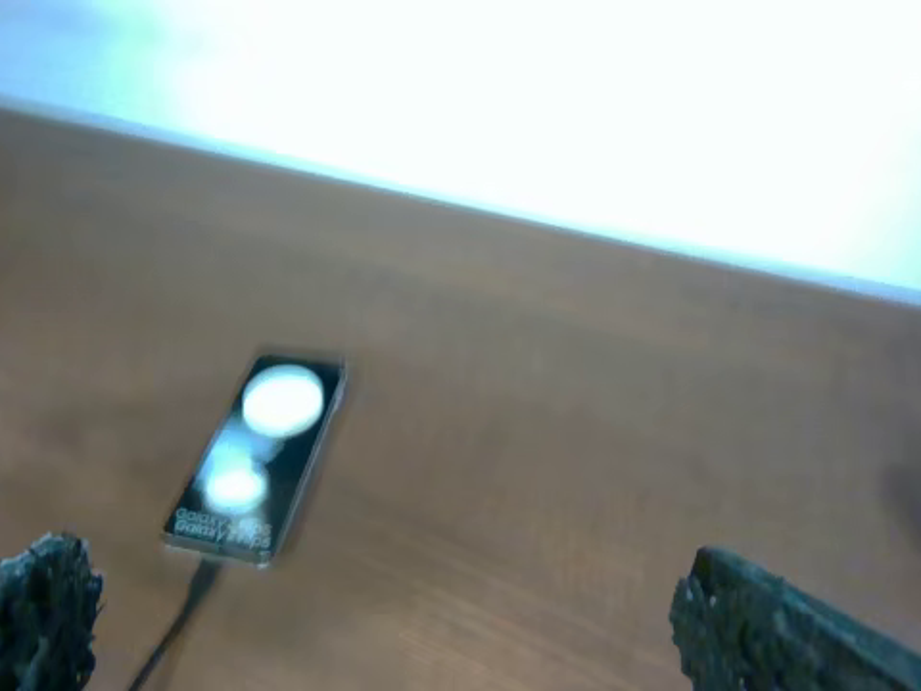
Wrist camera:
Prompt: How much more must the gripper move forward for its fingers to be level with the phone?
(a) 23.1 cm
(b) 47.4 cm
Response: a

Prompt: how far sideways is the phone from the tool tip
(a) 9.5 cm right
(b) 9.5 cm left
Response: b

